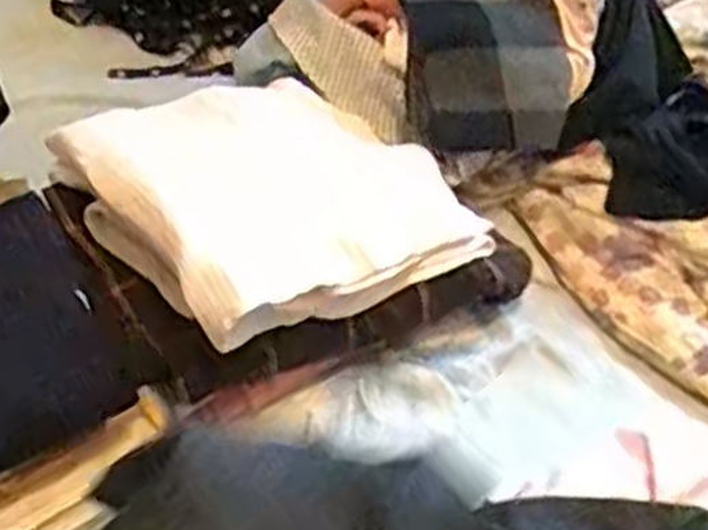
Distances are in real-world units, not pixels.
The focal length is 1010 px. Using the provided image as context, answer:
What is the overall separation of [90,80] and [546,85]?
1.503ft

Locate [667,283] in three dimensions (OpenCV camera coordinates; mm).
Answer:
(277, 17, 927)

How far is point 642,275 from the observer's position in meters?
0.935

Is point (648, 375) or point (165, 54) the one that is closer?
point (648, 375)

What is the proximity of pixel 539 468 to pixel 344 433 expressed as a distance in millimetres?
158

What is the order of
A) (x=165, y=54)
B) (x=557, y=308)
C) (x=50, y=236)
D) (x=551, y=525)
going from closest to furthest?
(x=551, y=525) < (x=50, y=236) < (x=557, y=308) < (x=165, y=54)

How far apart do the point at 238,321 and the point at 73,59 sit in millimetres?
518

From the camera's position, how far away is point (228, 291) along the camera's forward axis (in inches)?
28.29

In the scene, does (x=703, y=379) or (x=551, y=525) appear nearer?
(x=551, y=525)

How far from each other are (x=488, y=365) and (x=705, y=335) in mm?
193

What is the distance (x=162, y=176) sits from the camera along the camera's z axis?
2.750 feet

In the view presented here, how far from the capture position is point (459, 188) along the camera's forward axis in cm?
95.7

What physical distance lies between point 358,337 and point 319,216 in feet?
0.362

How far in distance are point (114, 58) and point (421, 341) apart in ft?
1.585

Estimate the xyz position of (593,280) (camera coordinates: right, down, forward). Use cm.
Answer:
(21.7, 1.5, 94.5)

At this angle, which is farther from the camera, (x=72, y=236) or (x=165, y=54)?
(x=165, y=54)

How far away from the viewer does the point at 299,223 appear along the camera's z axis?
33.29 inches

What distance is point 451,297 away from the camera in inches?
34.17

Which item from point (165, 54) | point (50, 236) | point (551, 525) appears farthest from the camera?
point (165, 54)

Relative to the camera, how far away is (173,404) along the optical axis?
2.463ft

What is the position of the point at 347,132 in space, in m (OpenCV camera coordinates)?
(-0.007, -0.124, 0.952)

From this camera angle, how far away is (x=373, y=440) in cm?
81.9

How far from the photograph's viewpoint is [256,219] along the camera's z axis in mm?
841
